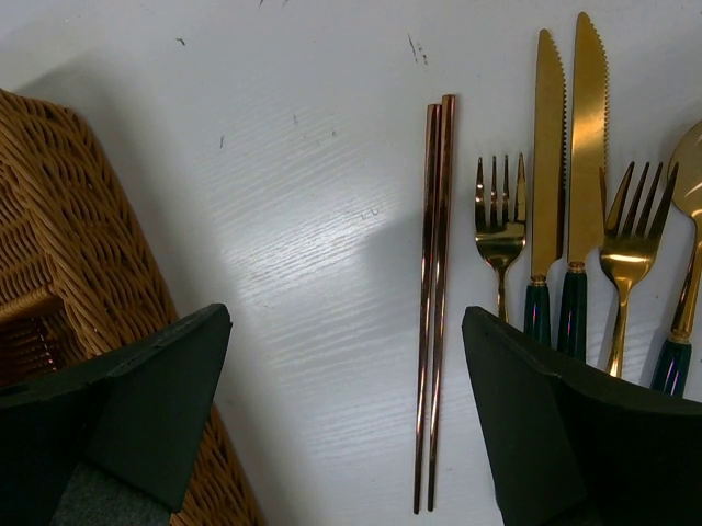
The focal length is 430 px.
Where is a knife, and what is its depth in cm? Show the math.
Position in the image: (588, 147)
Opposite edges: (570, 186), (605, 188)
Apparent size = sqrt((605 - 570)^2 + (188 - 186)^2) = 35 px
Real size ≈ 1.5 cm
Depth = focal length * real size / apparent size = 430 * 1.5 / 35 = 18.4 cm
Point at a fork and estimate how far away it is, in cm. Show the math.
Position in the image: (500, 240)
Opposite edges: (475, 237), (524, 237)
Apparent size = 524 - 475 = 49 px
Real size ≈ 2.3 cm
Depth = focal length * real size / apparent size = 430 * 2.3 / 49 = 20.2 cm
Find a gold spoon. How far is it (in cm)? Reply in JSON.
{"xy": [674, 358], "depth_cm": 19.7}
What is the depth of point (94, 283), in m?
0.222
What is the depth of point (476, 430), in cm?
23.5
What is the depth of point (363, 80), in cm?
21.8
